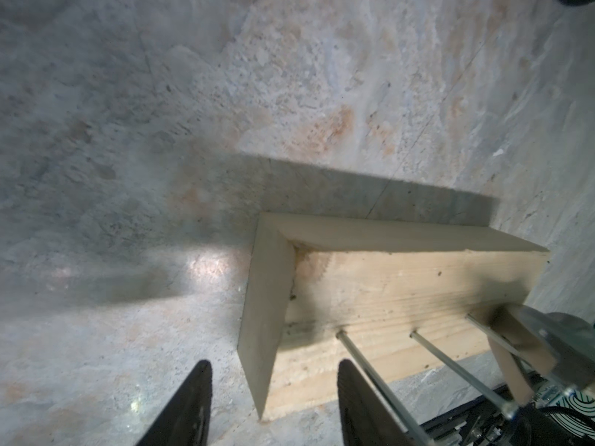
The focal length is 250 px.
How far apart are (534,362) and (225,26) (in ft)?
0.760

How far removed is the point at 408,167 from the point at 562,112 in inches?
6.04

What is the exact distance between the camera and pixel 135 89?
7.9 centimetres

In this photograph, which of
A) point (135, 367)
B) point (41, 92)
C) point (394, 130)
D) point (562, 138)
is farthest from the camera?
point (562, 138)

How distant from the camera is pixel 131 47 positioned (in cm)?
7.5

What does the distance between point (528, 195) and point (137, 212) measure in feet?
0.952

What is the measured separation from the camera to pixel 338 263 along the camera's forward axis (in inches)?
3.76

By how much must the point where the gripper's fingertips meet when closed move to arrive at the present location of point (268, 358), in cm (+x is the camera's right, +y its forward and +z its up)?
(-0.3, 0.7, 0.0)

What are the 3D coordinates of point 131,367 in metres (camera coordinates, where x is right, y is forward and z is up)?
(-0.078, 0.110, -0.064)

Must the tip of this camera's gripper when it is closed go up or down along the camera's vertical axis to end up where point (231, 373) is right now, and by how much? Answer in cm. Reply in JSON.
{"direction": "down", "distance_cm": 2.9}

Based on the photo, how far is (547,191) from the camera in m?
0.244

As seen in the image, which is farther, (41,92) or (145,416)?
(145,416)

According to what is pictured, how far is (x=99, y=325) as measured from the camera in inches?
3.81

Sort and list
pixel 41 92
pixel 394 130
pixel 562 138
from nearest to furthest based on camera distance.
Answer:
pixel 41 92
pixel 394 130
pixel 562 138

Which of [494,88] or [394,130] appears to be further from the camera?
[494,88]

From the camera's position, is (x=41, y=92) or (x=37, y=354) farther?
(x=37, y=354)

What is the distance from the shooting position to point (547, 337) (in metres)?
0.160

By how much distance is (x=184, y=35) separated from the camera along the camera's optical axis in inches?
3.19

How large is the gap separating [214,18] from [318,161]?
6.6 centimetres

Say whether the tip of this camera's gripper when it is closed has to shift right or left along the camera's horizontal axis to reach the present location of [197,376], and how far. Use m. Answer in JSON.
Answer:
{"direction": "left", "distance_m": 0.025}

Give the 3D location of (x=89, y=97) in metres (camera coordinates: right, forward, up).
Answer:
(-0.066, 0.074, 0.037)

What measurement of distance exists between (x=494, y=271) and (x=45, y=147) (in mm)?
217

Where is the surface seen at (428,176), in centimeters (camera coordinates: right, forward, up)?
(7.9, 16.3, 2.6)

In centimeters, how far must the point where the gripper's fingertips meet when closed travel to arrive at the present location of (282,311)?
2.1

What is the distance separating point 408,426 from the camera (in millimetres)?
84

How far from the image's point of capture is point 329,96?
0.113 meters

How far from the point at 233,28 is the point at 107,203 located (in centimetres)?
7.4
